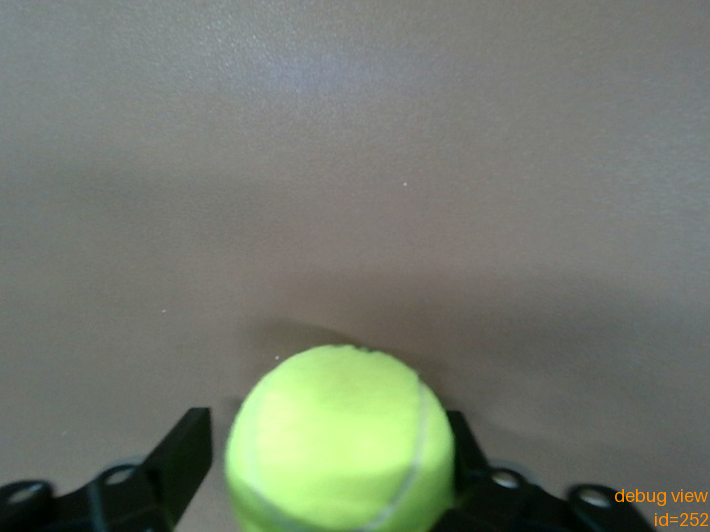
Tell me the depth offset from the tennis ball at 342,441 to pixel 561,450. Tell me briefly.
Measured from the camera, pixel 561,450 sits behind the tennis ball at 342,441 by 3.4 centimetres.
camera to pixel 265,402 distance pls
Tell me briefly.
In this image, the depth of pixel 265,402 is roughly 12.4 centimetres.
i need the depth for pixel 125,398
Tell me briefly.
The depth of pixel 125,398 is 16.3 centimetres.
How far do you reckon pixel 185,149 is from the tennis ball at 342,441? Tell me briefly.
The vector from pixel 185,149 to the tennis ball at 342,441 has a length of 10.7 centimetres.
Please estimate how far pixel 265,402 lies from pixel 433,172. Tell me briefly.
A straight line from pixel 265,402 to pixel 433,172 would be 8.8 centimetres long.
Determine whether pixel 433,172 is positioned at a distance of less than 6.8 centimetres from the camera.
no
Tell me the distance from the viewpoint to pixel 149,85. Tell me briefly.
The camera is separated from pixel 149,85 by 14.2 centimetres.
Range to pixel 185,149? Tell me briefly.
Along the camera's viewing axis, pixel 185,149 is 14.5 centimetres out.
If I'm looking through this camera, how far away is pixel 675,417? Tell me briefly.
Seen from the camera, pixel 675,417 lies at a depth of 14.5 centimetres.
